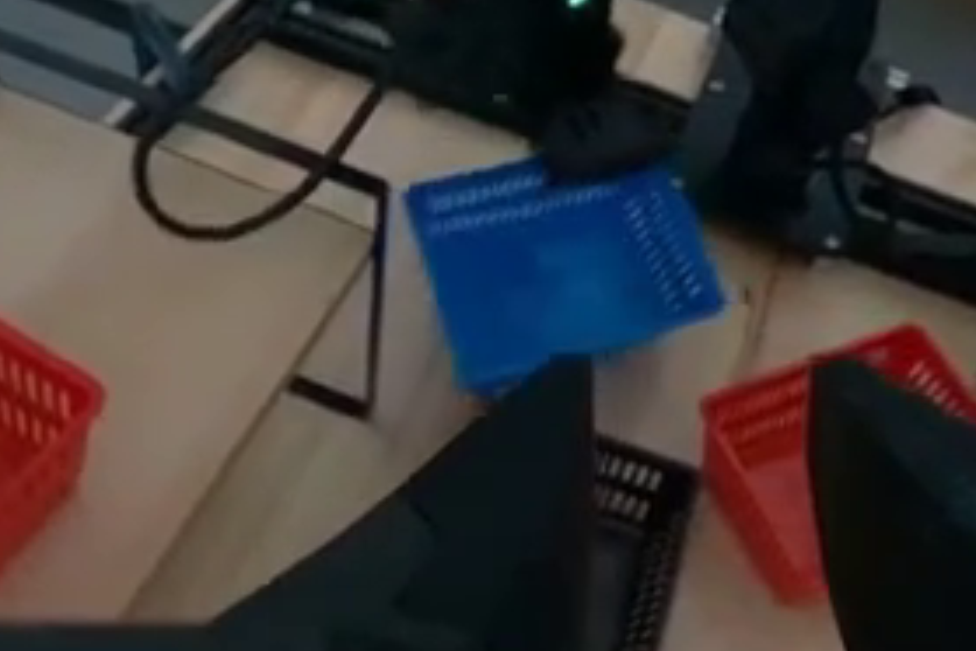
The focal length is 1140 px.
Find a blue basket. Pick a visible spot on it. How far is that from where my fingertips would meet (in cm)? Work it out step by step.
Where the fingertips would meet: at (718, 415), depth ≈ 11.0 cm
Blue basket: at (571, 271), depth ≈ 67.2 cm
Ahead = object depth - fingertip depth = 67.2 - 11.0 = 56.2 cm
Right of the fingertips ≈ -3.4 cm
Down from the fingertips ≈ 1.3 cm
Total distance = √(ahead² + right² + down²) = √(56.2² + (-3.4)² + 1.3²) = 56.3 cm
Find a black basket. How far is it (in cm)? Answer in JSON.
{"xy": [648, 488], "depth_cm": 57.1}
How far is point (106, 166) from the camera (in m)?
0.498
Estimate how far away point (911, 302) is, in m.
0.736
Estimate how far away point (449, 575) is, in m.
0.064
